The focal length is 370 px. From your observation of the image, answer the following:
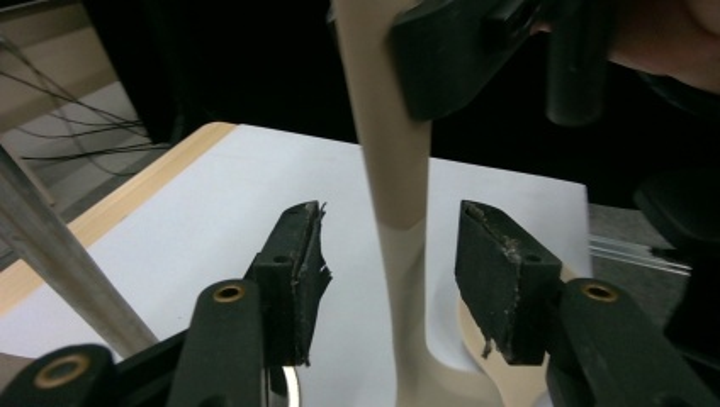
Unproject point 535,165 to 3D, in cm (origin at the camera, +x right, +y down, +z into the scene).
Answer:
(56.1, -11.8, 115.6)

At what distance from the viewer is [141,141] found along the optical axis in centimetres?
183.5

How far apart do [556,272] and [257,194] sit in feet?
1.38

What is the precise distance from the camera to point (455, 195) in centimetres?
43.8

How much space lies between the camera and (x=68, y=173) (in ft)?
5.40

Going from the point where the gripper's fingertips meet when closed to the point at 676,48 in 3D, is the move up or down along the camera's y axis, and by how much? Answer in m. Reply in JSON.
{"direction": "up", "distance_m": 0.076}

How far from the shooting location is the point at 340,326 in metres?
0.32

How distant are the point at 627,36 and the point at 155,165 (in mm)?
572

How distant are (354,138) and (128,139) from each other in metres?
1.24

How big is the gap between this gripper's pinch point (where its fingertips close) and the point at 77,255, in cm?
13.3

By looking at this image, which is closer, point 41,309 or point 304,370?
point 304,370

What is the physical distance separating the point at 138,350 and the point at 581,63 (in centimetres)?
25.2

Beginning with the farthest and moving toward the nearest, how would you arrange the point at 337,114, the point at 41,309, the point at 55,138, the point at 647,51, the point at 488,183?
the point at 55,138 → the point at 337,114 → the point at 488,183 → the point at 41,309 → the point at 647,51

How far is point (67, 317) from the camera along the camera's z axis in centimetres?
33.2

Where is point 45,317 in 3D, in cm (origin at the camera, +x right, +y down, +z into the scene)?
(-28.5, 10.5, 33.3)

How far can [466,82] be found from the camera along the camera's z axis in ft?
0.28

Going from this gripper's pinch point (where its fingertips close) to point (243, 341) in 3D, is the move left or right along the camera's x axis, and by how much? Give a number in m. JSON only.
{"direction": "left", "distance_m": 0.028}

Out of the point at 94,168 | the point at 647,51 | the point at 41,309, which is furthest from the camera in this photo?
the point at 94,168

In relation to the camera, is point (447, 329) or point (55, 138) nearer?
point (447, 329)

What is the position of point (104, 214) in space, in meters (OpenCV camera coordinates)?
(-0.323, 0.015, 0.465)

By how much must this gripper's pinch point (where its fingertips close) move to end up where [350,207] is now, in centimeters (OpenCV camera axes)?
(-1.9, -0.1, 31.9)

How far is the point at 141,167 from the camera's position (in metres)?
1.66

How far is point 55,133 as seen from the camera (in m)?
1.89

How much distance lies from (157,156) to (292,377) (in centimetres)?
172.9

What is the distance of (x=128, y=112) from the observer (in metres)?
1.76

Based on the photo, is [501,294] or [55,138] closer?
[501,294]

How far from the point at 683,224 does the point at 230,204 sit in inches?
17.18
